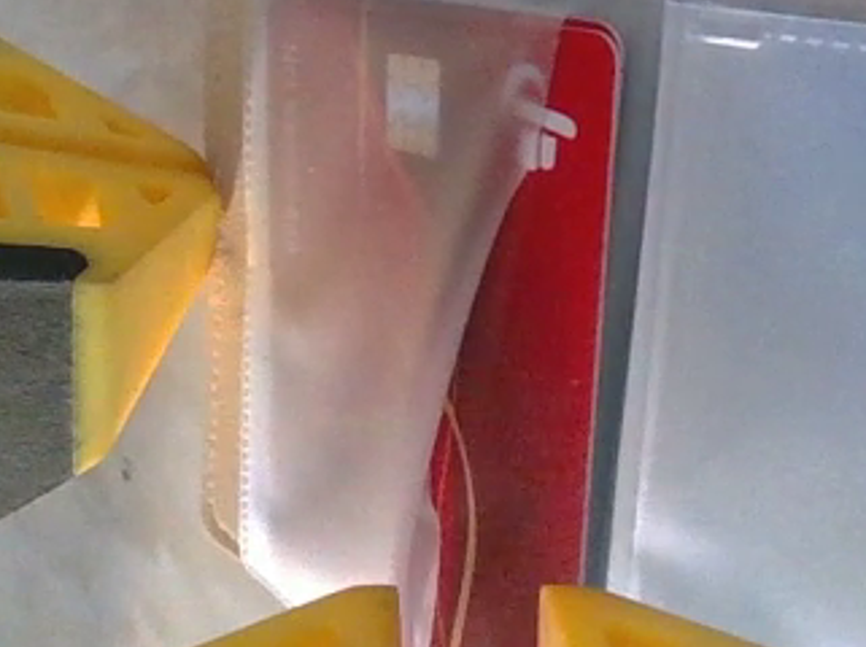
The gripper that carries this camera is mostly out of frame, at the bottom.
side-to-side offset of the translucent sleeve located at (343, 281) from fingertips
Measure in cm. left by 1.6 cm
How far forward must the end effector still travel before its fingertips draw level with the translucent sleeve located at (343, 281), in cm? 5.0 cm
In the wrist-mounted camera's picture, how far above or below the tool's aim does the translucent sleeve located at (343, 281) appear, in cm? up by 0.9 cm
